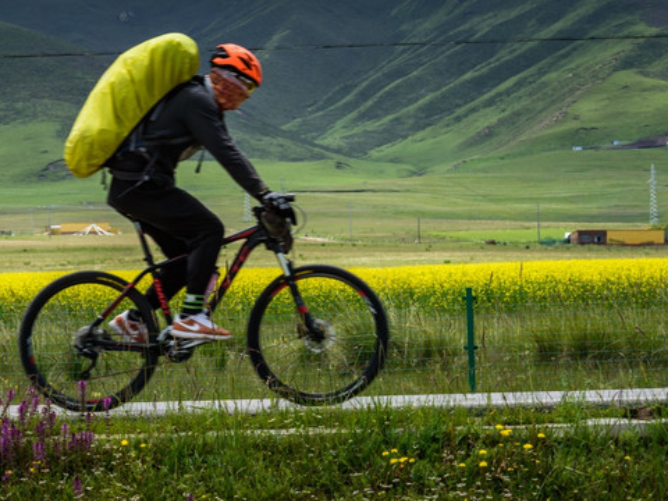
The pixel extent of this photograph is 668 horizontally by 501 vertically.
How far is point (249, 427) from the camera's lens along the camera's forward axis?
19.5 feet

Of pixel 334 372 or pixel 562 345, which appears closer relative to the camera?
pixel 334 372

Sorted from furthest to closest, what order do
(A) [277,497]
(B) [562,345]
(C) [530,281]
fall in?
(C) [530,281] > (B) [562,345] > (A) [277,497]

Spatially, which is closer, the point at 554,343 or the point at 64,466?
the point at 64,466

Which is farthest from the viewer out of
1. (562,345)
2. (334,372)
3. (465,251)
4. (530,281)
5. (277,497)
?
(465,251)

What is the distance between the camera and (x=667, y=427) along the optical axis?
233 inches

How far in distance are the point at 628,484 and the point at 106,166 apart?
11.4 ft

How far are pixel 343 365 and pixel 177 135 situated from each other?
1.80 metres

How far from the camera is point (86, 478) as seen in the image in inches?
213

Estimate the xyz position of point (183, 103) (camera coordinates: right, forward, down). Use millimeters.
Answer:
(-865, 5727, -841)

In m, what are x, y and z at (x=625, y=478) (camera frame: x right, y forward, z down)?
(1.57, 5.40, 1.23)

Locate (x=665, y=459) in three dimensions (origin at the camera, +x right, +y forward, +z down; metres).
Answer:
(1.86, 5.62, 1.18)

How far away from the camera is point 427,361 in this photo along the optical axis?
10.1 meters

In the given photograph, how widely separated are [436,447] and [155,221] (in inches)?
82.5

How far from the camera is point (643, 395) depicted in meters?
6.67

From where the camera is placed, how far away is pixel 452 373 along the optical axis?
8.30m

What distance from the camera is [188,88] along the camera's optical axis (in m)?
5.75

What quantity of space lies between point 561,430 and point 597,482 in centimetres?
57

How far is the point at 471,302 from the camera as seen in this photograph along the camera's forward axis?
7.76 meters

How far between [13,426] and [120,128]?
1.82m

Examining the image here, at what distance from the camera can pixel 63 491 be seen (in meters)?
5.35

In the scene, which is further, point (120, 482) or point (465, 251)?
point (465, 251)

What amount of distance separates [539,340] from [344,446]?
5.21 m
